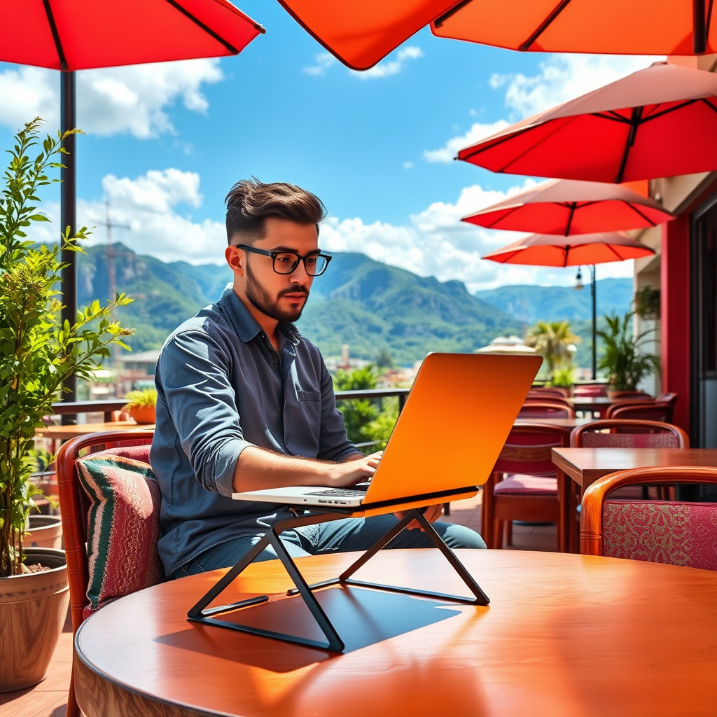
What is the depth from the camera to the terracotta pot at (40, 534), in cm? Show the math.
Opposite edges: (22, 538), (62, 538)
Actual span parallel to the image plane ≈ 17.5 cm
Span in the image = 62 - 22 = 40 px
Focal length ≈ 790 px
Distance from the camera = focal length · actual span / span in the image = 790 · 17.5 / 40 = 345.6 cm
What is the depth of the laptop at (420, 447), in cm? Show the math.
Opposite edges: (234, 497), (541, 360)
Actual span parallel to the image plane ≈ 42.9 cm
Span in the image = √((541 - 234)² + (497 - 360)²) = 336 px
Distance from the camera = focal length · actual span / span in the image = 790 · 42.9 / 336 = 100.9 cm
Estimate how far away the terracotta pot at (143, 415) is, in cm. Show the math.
Opposite edges: (128, 412), (155, 412)
Actual span parallel to the image plane ≈ 13.6 cm
Span in the image = 155 - 128 = 27 px
Distance from the camera = focal length · actual span / span in the image = 790 · 13.6 / 27 = 397.9 cm
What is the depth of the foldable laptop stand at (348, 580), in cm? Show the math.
Opposite edges: (186, 614), (475, 580)
Actual span parallel to the image plane ≈ 35.7 cm
Span in the image = √((475 - 186)² + (614 - 580)²) = 291 px
Distance from the camera = focal length · actual span / span in the image = 790 · 35.7 / 291 = 96.9 cm
